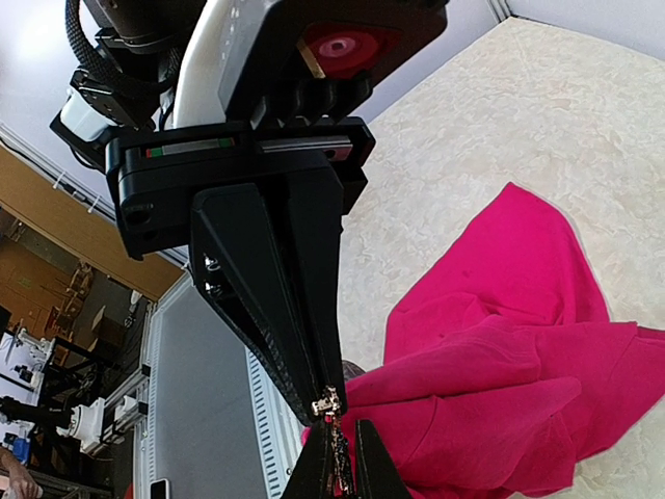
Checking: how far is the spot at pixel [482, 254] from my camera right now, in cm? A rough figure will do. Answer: 40
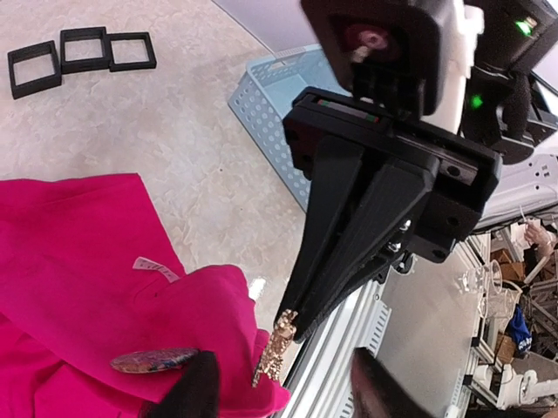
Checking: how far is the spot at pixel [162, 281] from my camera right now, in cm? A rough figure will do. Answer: 30
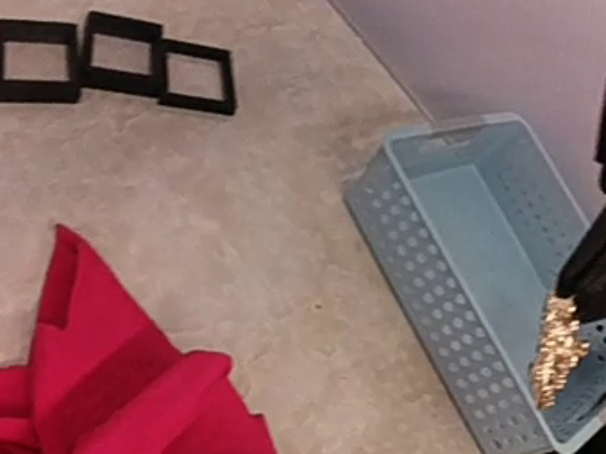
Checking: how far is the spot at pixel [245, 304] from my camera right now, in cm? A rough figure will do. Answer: 46
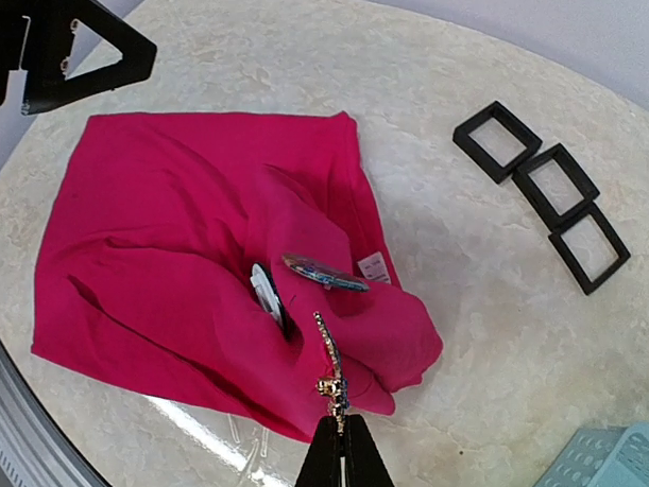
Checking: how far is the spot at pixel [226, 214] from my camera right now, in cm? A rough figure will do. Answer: 35
